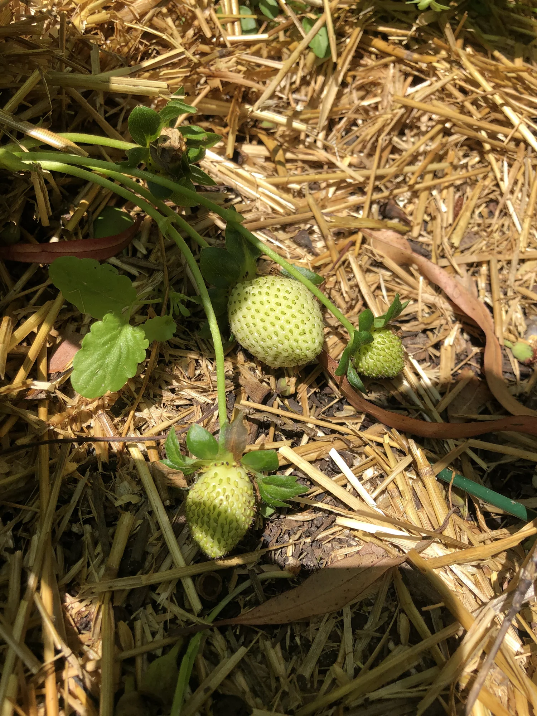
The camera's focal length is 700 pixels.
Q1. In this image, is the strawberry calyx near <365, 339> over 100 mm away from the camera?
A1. yes

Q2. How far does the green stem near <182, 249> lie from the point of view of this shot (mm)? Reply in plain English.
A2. Close to 203 mm.

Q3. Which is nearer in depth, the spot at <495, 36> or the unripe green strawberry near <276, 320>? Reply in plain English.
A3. That's the unripe green strawberry near <276, 320>.

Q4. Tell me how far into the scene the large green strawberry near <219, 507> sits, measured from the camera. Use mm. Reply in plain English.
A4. Close to 184 mm.

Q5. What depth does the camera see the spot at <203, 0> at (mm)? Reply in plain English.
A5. Looks like 252 mm.

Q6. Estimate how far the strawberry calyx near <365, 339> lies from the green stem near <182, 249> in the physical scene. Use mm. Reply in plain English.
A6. My estimate is 61 mm.

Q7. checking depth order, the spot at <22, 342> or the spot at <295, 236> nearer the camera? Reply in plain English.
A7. The spot at <22, 342> is nearer the lens.

